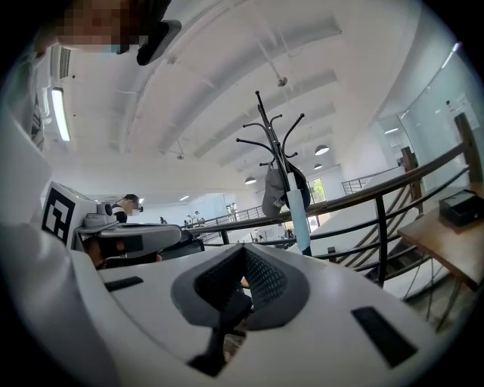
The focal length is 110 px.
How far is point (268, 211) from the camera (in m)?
0.625
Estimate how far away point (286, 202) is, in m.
0.577
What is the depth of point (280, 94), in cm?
247.4
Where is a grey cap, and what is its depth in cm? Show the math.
Location: (273, 202)
Opposite edges: (272, 217), (278, 170)
Span in the image = sqrt((278 - 272)^2 + (217 - 170)^2) = 47 px
Real span ≈ 25.9 cm
Distance = focal length * real span / span in the image = 110 * 25.9 / 47 = 60.6 cm
